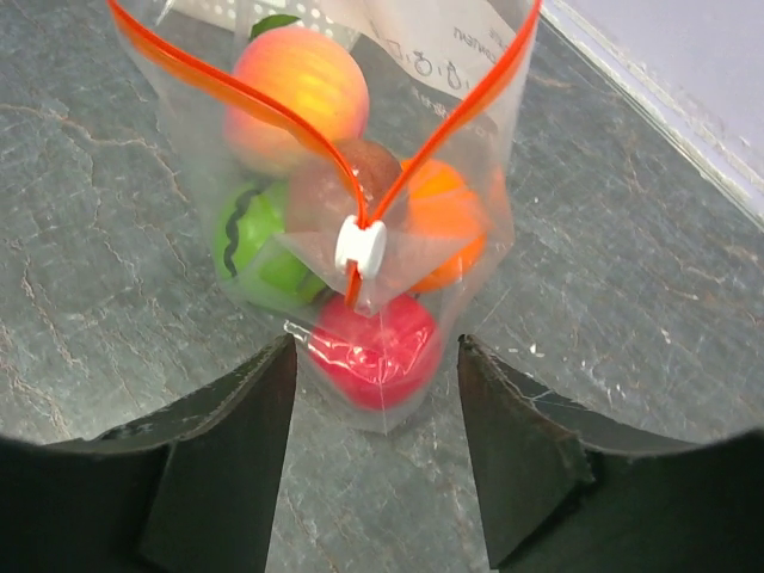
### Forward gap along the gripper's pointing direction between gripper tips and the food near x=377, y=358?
About 1.9 in.

